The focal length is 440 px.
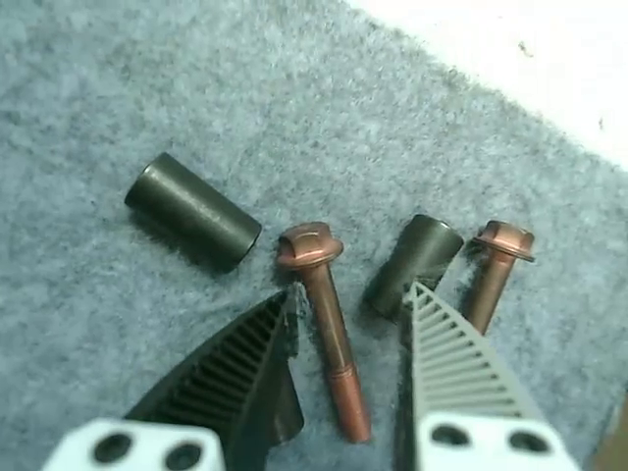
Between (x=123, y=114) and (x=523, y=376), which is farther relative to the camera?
(x=523, y=376)

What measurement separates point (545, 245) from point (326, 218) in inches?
3.36

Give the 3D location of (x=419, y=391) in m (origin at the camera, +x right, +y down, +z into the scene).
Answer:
(0.020, 0.029, 0.083)

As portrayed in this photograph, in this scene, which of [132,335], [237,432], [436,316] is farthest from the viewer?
[132,335]

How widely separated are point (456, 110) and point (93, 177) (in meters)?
0.116

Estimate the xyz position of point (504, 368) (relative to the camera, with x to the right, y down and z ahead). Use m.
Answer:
(0.037, 0.026, 0.086)

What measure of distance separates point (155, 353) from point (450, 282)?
99 mm

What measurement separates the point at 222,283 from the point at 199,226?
0.024 m

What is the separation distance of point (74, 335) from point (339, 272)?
0.079 meters

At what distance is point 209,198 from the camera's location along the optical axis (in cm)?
11.8

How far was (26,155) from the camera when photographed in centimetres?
11.8

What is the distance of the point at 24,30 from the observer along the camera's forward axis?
116mm

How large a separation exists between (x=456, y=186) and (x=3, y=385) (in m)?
0.149

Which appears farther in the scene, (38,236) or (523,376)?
(523,376)

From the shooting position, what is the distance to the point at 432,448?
0.223 ft

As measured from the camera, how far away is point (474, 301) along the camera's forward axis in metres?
0.149

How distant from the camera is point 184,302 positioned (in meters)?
0.131

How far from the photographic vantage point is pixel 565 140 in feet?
0.538

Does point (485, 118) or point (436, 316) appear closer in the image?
point (436, 316)

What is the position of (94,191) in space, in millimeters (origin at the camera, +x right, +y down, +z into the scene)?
(-61, -12, 123)

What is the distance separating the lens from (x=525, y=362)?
0.541 ft

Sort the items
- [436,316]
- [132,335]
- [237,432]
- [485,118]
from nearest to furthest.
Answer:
1. [237,432]
2. [436,316]
3. [132,335]
4. [485,118]

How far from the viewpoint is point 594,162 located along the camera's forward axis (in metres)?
0.168
